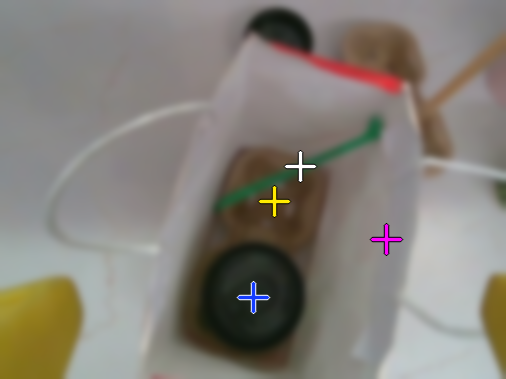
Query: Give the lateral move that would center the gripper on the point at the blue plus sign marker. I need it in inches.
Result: left: 0.8in
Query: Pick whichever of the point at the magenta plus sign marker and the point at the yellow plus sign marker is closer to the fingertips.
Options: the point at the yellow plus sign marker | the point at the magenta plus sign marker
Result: the point at the magenta plus sign marker
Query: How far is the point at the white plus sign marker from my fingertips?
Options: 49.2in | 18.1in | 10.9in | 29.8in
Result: 10.9in
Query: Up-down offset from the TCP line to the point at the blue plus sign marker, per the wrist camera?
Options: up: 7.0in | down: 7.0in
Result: down: 7.0in
